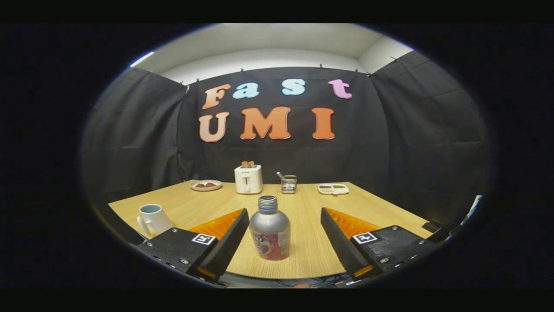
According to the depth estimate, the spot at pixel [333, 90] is 1.008 m from the camera.
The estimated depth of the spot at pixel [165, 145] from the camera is 0.918 m.
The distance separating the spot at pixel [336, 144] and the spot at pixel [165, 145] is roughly 1.465 m.
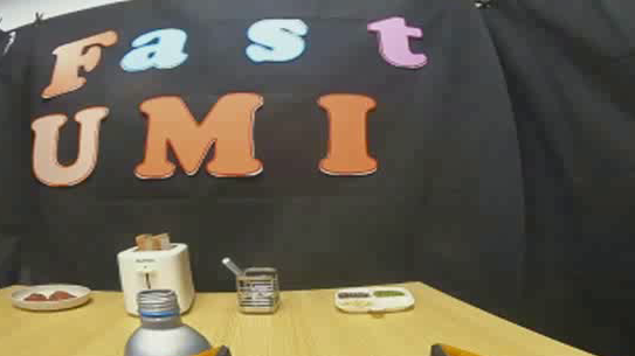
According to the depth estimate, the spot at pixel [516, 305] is 1.050 m from the camera.
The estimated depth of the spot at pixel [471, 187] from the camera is 1.118 m.
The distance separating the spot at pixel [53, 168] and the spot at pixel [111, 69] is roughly 0.422 m.
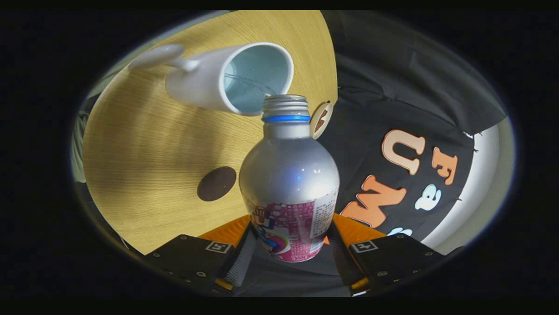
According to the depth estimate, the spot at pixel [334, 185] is 0.090 m from the camera.
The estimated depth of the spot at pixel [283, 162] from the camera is 0.082 m.
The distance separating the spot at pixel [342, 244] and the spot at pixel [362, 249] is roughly 0.020 m.
